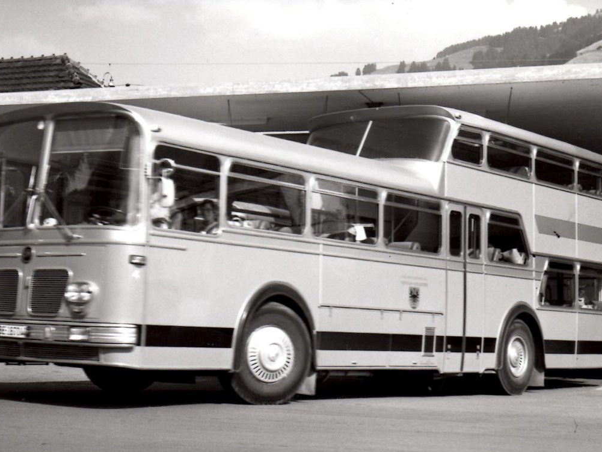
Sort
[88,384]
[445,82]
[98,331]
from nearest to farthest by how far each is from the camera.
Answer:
[98,331] → [88,384] → [445,82]

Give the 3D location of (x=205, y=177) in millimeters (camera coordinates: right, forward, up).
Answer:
(-939, 10248, 478)

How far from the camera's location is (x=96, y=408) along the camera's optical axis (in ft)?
31.6

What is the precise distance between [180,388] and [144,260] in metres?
4.22

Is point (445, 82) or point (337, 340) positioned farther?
point (445, 82)

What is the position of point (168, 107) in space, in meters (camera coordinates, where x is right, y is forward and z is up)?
(-2.67, 21.04, 2.39)

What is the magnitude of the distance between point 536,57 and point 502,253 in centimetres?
517

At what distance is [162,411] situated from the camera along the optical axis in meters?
9.64

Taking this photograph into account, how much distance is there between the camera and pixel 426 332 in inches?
513

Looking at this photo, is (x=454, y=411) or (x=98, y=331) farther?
(x=454, y=411)

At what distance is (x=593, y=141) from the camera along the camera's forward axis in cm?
2318

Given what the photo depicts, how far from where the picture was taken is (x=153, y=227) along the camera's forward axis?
9691 mm

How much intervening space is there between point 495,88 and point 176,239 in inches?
387

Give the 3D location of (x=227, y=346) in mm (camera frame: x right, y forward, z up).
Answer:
(-721, 10268, -1188)

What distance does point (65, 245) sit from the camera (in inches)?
384

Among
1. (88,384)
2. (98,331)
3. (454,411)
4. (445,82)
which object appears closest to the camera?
(98,331)

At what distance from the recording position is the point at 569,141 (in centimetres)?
2354

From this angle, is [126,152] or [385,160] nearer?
[126,152]

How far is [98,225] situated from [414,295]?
4.67 m

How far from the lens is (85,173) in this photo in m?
9.77

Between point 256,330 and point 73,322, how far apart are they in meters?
2.01

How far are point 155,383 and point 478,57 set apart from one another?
7.83 metres

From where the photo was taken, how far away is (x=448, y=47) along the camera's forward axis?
12.2 meters
